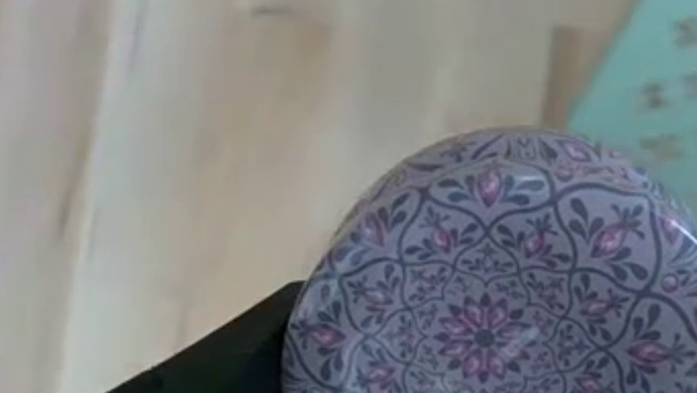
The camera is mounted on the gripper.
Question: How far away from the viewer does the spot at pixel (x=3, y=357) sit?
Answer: 29.2cm

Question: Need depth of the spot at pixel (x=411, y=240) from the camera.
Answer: 8.3cm

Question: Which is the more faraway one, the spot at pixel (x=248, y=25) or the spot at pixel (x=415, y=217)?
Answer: The spot at pixel (x=248, y=25)

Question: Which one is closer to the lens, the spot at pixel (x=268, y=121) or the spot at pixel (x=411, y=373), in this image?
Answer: The spot at pixel (x=411, y=373)

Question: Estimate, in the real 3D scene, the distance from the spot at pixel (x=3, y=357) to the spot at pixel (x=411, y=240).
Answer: 26.0cm

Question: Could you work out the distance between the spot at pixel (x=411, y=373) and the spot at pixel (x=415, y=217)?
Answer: 2.0cm

